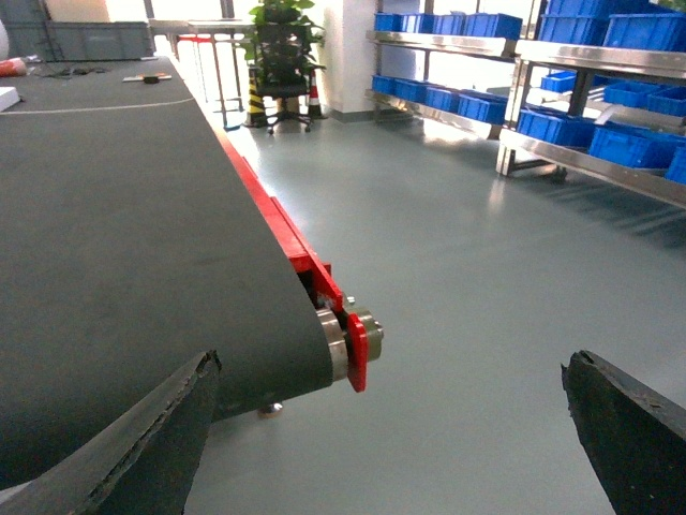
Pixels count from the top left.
- how far sideways is the steel roller at column 333, row 340 from the tool tip
- 32 mm to the left.
- Distance the end effector must still advance to draw level with the steel roller at column 333, row 340?
- About 288 mm.
- Tell me the along-axis distance from the gripper's tips to the red end cap at column 358, row 349.
- About 283 mm.
- lateral offset of the red end cap at column 358, row 349 from the gripper fingers?
- 5 mm to the left.
